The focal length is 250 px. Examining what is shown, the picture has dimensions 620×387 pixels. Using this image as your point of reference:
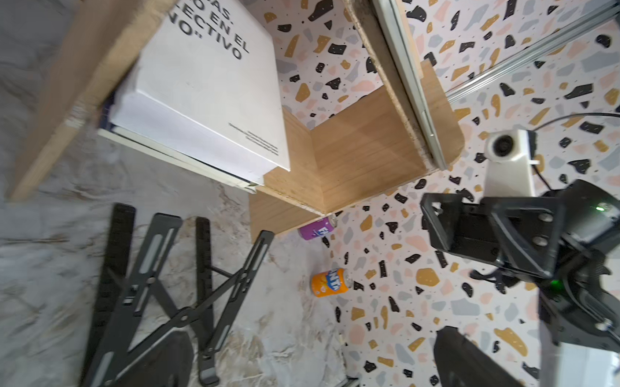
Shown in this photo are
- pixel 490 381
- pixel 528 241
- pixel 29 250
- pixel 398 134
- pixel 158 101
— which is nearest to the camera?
pixel 490 381

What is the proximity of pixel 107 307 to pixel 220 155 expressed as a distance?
10.80 inches

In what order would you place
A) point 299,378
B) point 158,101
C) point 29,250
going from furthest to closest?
point 299,378 → point 29,250 → point 158,101

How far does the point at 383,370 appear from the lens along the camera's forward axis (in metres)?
0.74

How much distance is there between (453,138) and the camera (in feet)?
1.29

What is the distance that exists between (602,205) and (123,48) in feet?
1.44

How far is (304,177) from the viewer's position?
1.538 feet

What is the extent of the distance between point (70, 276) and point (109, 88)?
0.876 feet

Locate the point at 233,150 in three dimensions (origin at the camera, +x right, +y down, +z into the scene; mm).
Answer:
(-72, -37, 236)

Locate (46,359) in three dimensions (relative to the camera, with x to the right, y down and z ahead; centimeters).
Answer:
(-29.7, 17.5, 27.8)

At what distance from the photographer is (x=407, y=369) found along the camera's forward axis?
0.71m

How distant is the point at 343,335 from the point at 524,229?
0.76m

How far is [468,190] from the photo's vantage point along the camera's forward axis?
28.80 inches

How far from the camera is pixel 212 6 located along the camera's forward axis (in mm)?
279

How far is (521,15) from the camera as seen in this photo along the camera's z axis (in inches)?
23.65

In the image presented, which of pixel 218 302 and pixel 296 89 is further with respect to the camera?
pixel 296 89

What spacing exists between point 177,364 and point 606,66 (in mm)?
1043

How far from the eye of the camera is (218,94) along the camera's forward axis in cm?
23.4

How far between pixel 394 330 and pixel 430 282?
180 mm

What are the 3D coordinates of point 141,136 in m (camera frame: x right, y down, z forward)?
(-0.135, -0.042, 0.203)

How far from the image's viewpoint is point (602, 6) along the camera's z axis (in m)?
0.61

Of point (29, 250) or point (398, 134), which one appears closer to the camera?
point (29, 250)

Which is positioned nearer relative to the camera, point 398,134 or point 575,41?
point 398,134
